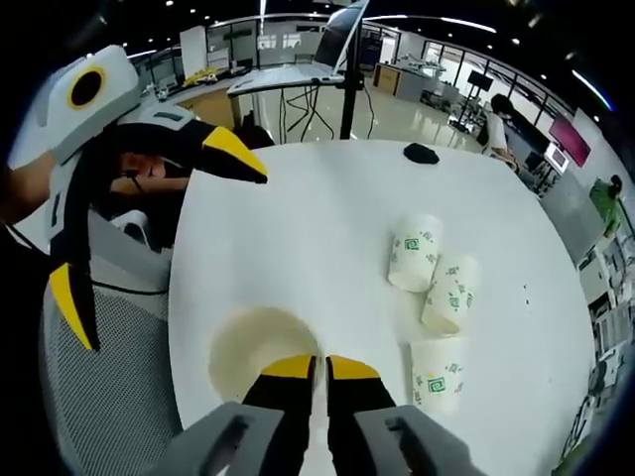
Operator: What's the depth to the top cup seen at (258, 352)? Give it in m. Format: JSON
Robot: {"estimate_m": 0.127}
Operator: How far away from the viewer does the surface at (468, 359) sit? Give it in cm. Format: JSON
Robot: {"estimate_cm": 20.5}
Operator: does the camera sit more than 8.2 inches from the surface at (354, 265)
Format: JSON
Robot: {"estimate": true}
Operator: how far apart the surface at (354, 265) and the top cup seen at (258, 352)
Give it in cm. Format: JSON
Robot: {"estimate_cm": 17.9}
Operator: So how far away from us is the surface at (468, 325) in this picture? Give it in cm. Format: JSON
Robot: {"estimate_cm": 23.2}
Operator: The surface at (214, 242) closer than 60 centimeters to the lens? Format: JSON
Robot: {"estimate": true}
